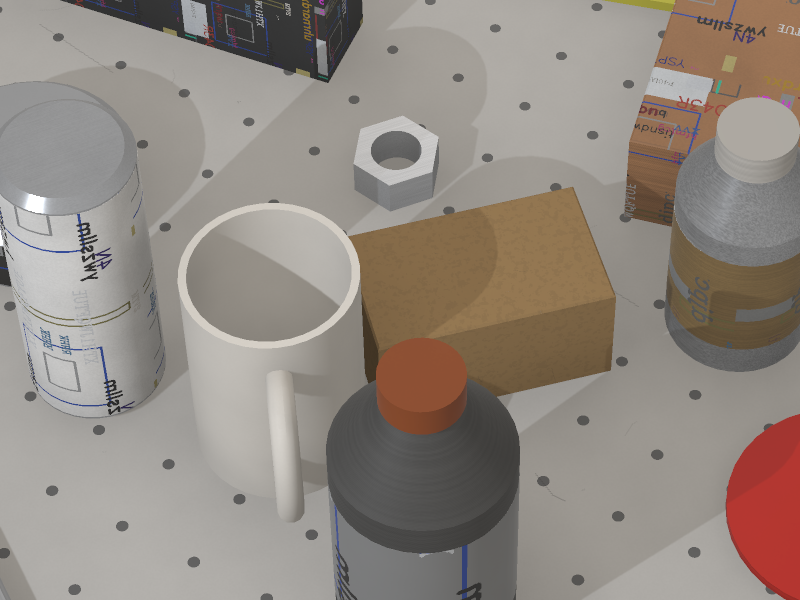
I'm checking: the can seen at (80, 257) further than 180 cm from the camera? No
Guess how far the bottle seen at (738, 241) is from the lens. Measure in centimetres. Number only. 106.7
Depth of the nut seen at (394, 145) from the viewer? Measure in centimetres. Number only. 119.2
